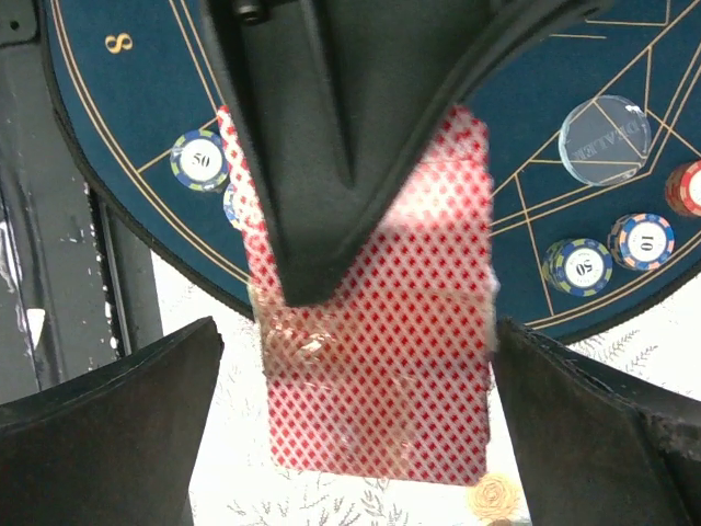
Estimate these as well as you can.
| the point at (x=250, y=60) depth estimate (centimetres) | 11.1 |
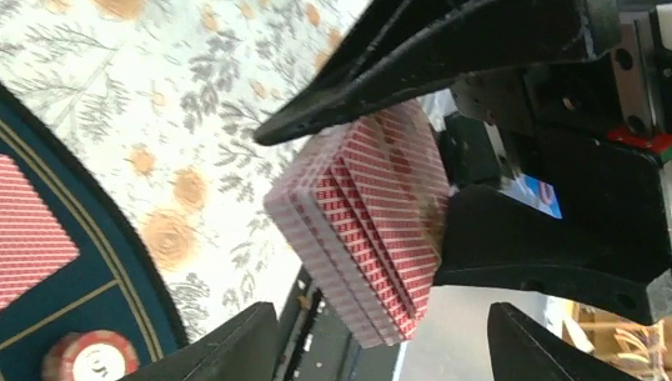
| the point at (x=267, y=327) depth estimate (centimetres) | 13.7 |
